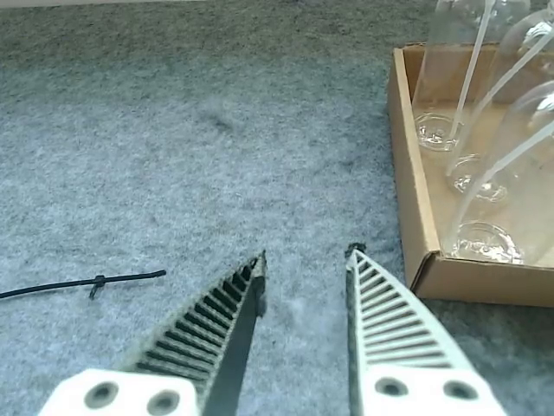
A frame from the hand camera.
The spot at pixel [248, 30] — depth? That's 13.6 inches.
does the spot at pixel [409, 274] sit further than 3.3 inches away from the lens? Yes
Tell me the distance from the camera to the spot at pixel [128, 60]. About 12.9 inches from the camera.
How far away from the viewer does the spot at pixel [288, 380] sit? I'd estimate 6.6 inches.
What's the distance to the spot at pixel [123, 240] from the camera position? About 8.6 inches from the camera.
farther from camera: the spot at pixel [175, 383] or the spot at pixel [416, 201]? The spot at pixel [416, 201] is further away.
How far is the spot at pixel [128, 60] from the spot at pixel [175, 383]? Roughly 12.4 inches.
